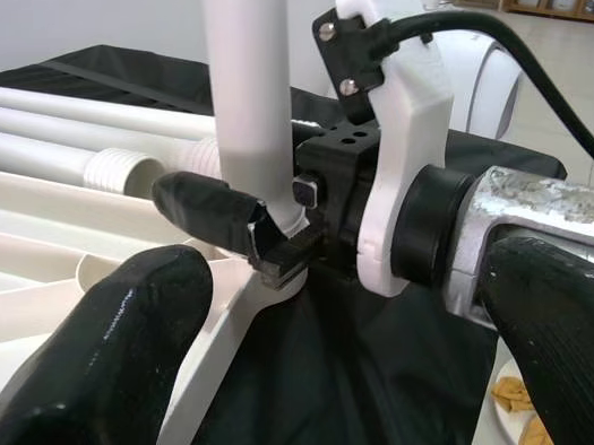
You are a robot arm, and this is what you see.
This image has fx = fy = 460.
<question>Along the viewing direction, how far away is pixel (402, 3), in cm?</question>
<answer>It's roughly 15.6 cm from the lens.</answer>
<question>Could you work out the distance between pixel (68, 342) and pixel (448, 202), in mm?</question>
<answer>They're about 134 mm apart.</answer>
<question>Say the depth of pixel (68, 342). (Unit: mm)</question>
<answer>It's about 62 mm away.</answer>
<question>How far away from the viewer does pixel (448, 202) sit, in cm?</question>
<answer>Estimated at 16.4 cm.</answer>
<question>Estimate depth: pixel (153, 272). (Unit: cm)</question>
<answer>About 7.8 cm.</answer>
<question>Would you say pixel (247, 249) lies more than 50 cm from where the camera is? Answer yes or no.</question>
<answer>No.</answer>
